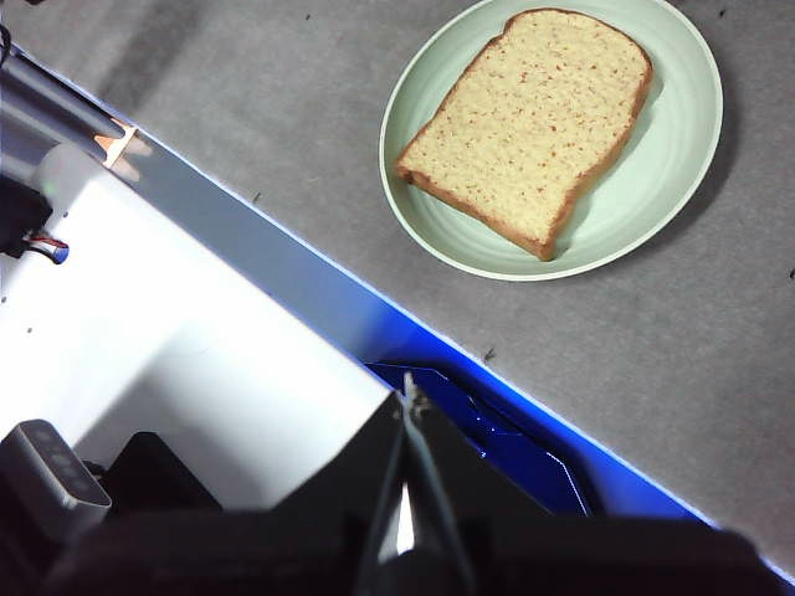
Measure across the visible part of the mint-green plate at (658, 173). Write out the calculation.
Actual size ≈ 19.6 cm
Opposite edges: (380, 140), (717, 140)
Apparent size = 717 - 380 = 337 px
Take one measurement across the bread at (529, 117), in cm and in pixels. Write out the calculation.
Actual size ≈ 11.2 cm
Opposite edges: (463, 73), (608, 169)
Apparent size = sqrt((608 - 463)^2 + (169 - 73)^2) = 174 px
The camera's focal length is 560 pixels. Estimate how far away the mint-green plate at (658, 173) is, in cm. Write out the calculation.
Distance from the camera = focal length * actual size / apparent size = 560 * 19.6 / 337 = 32.6 cm
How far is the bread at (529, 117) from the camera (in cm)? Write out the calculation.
Distance from the camera = focal length * actual size / apparent size = 560 * 11.2 / 174 = 36.0 cm
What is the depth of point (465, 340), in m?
0.34
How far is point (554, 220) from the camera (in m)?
0.32
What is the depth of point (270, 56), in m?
0.46
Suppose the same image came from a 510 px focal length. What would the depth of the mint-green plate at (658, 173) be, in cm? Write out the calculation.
Distance from the camera = focal length * actual size / apparent size = 510 * 19.6 / 337 = 29.7 cm
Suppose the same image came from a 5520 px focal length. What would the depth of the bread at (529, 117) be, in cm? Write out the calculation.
Distance from the camera = focal length * actual size / apparent size = 5520 * 11.2 / 174 = 355.3 cm
